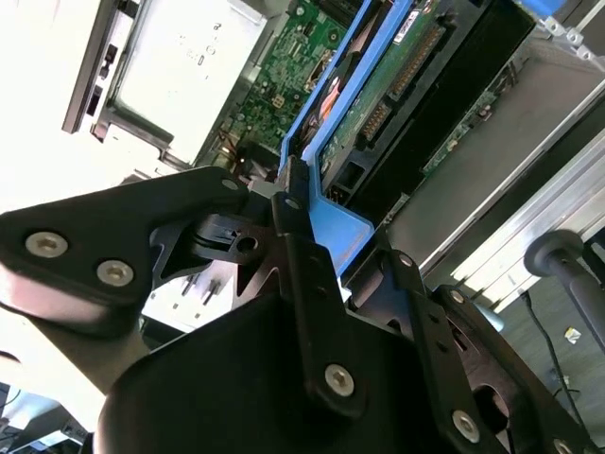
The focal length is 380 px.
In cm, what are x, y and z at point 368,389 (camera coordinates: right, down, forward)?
(1.2, 3.1, 6.9)

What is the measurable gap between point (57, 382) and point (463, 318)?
0.339 ft

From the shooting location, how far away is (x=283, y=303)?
84 mm

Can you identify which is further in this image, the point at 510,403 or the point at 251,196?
the point at 251,196

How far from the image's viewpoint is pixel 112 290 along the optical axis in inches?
2.60

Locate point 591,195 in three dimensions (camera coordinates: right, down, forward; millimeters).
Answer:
(397, -39, 507)

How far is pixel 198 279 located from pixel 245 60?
38.2 centimetres

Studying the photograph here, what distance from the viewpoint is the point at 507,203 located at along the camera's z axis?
32.2cm

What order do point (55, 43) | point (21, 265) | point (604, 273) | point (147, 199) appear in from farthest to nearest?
point (604, 273), point (55, 43), point (147, 199), point (21, 265)

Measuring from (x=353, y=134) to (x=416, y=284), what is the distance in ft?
0.19

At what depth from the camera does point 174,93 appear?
294 mm

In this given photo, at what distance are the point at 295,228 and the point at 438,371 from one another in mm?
51

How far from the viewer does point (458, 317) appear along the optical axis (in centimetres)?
11.3

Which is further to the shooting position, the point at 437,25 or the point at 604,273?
the point at 604,273

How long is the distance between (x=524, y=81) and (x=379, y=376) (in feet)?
1.40

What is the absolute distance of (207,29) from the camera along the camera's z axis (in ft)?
0.89

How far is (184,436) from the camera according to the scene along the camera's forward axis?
54mm

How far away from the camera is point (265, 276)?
0.10 metres

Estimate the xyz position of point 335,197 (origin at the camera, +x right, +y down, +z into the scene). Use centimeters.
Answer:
(1.3, -1.0, 14.2)

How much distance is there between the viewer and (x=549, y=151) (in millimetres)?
299

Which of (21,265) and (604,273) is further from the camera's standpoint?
(604,273)

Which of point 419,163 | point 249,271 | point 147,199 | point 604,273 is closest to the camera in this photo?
point 147,199
